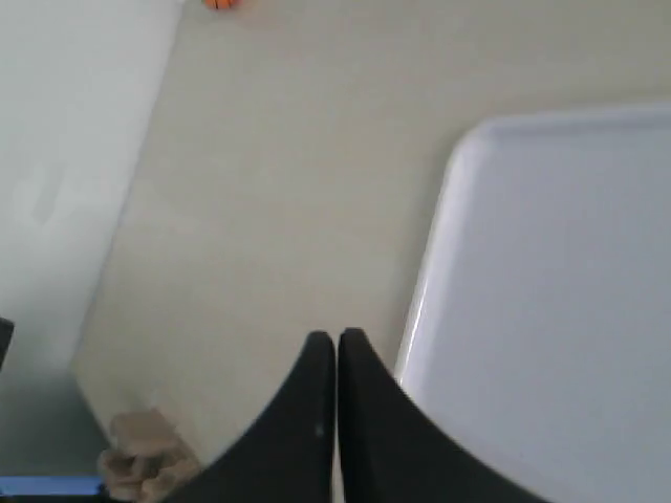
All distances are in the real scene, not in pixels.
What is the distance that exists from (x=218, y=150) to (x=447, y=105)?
397 millimetres

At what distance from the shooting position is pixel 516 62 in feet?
1.072

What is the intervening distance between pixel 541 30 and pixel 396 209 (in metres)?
0.147

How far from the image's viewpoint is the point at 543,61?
12.23 inches

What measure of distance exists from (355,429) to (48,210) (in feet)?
3.083

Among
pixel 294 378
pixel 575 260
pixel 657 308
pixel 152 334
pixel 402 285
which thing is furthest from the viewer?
pixel 152 334

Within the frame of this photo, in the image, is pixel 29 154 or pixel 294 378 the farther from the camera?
pixel 29 154

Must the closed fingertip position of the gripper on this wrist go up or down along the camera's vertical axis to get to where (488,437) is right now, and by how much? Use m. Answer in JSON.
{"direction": "down", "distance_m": 0.079}

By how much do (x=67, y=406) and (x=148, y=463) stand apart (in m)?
0.557

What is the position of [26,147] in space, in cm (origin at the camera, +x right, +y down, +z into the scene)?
(-49.7, -13.6, 84.4)

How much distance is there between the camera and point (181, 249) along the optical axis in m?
0.687

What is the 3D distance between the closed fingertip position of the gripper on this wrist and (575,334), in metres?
0.185

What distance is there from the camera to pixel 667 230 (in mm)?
237

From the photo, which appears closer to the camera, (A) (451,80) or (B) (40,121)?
(A) (451,80)

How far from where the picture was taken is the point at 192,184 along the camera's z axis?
0.726 metres

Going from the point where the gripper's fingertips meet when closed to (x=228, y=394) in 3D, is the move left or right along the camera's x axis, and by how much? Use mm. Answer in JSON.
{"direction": "left", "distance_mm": 99}

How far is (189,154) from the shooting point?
2.552 feet

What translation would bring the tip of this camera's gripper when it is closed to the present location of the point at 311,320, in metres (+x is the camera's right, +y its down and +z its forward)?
(-0.018, 0.041, 0.302)

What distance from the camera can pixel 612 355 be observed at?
243 mm

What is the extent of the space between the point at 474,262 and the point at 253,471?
26.9 centimetres

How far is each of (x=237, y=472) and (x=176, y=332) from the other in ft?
1.932

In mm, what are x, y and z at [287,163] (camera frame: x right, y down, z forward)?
(-47, -69, 530)

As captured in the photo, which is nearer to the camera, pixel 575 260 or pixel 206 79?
pixel 575 260

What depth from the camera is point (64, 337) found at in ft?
3.063

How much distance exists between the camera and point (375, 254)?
1.266ft

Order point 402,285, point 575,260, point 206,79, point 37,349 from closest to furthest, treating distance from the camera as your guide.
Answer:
point 575,260, point 402,285, point 206,79, point 37,349

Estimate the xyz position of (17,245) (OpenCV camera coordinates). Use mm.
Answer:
(-522, 24, 860)
